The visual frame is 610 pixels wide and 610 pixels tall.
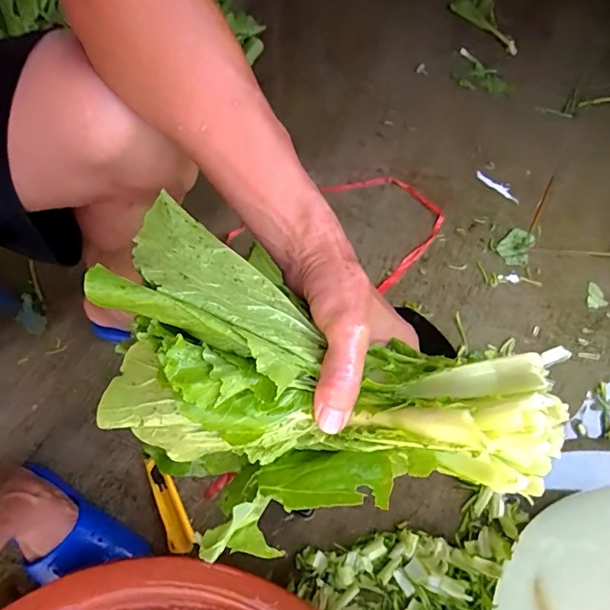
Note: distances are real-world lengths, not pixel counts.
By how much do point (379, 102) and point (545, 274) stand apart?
48.7 centimetres

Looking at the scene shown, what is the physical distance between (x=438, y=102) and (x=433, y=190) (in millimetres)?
229

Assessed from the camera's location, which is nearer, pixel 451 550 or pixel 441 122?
pixel 451 550

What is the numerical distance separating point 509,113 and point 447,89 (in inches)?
5.59

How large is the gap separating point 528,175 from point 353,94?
0.404 m

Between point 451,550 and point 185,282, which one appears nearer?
point 185,282

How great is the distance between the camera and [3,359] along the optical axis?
75.1 cm

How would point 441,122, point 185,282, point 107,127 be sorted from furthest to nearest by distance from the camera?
point 441,122
point 107,127
point 185,282

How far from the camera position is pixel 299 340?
1.005 ft

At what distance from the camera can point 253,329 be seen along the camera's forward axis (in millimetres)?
290

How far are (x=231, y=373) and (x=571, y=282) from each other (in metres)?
0.771

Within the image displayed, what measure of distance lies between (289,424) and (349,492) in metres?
0.056

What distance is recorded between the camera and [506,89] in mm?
1016

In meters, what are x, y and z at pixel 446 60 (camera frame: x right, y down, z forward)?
(0.312, -0.539, 1.023)

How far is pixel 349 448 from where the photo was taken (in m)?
0.297

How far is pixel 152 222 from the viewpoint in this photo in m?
0.322

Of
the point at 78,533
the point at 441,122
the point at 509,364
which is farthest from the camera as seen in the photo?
the point at 441,122

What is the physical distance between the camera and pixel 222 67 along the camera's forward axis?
296mm

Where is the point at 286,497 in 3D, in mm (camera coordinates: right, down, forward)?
(-12, 124, 300)

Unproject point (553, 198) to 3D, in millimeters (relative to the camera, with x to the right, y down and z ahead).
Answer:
(485, -207, 906)

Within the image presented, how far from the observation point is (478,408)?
0.246 meters

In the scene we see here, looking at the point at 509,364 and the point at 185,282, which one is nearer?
the point at 509,364

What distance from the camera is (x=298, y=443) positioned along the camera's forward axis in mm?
311
